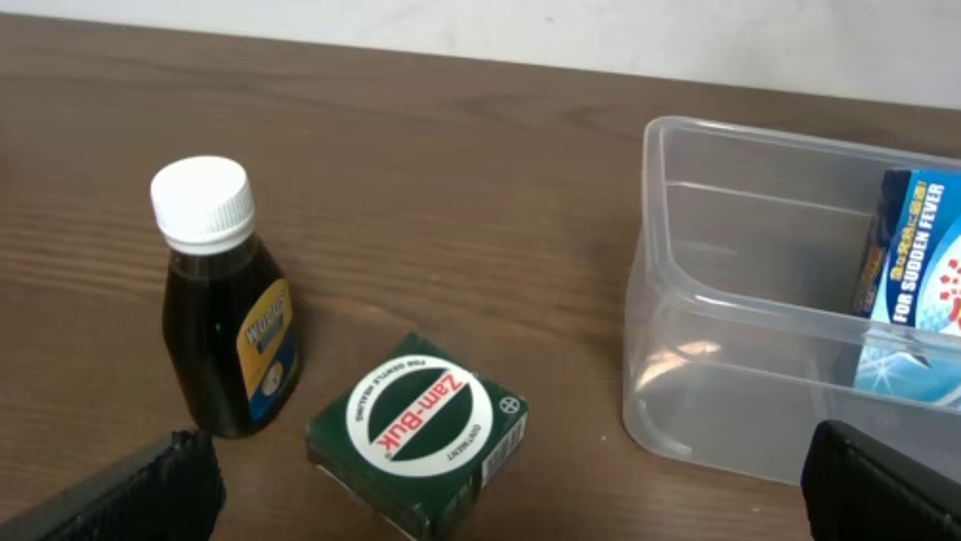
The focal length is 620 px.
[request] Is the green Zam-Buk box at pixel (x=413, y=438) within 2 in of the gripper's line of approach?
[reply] No
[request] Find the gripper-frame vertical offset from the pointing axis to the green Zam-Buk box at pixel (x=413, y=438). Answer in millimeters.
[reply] Down 95 mm
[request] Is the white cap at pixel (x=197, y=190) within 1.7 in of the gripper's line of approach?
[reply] No
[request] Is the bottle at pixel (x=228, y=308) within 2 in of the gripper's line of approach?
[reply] No
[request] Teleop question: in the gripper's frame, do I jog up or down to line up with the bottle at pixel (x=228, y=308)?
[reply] Down
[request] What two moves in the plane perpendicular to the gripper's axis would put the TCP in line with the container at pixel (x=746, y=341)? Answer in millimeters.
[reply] Right 81 mm; down 46 mm
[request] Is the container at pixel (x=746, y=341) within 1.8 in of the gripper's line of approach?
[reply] No
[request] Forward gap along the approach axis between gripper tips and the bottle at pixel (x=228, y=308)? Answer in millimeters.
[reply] Approx. 112 mm
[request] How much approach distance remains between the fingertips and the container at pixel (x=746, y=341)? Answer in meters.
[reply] Approx. 0.096 m
